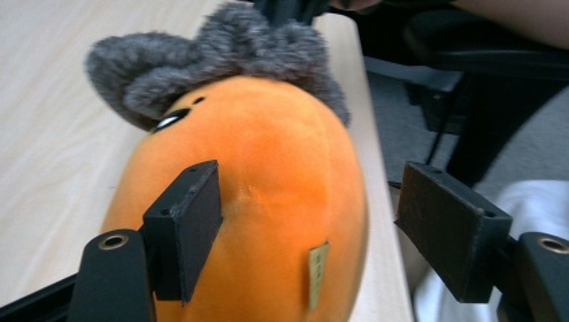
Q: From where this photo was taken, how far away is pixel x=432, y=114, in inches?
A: Approx. 52.6in
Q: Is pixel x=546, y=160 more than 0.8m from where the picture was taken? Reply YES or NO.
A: YES
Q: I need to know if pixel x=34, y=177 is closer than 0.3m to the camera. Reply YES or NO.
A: YES
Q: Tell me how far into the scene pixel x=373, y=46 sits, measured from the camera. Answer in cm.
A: Approx. 131.2cm
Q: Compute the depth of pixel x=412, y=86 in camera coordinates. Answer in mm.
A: Approx. 1484mm
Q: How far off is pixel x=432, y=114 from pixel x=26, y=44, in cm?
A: Approx. 140.9cm
